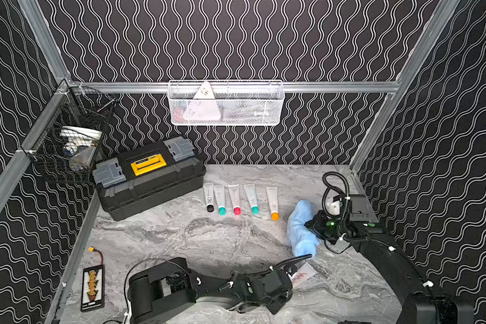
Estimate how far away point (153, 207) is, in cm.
107.3
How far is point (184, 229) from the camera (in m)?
1.013
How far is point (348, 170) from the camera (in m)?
1.230
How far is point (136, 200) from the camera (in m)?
0.971
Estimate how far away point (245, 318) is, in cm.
81.9
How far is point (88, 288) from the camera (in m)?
0.859
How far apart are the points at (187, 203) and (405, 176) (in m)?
0.806
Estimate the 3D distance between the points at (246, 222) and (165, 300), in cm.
61.6
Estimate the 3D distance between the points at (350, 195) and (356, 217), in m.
0.058
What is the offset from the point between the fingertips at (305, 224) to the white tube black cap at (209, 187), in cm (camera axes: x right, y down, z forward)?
-33.0, -13.0, 25.3
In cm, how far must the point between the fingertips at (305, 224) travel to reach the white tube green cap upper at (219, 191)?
38.9
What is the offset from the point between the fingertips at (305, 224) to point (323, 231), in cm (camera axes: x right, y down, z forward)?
1.4, 0.9, -11.0
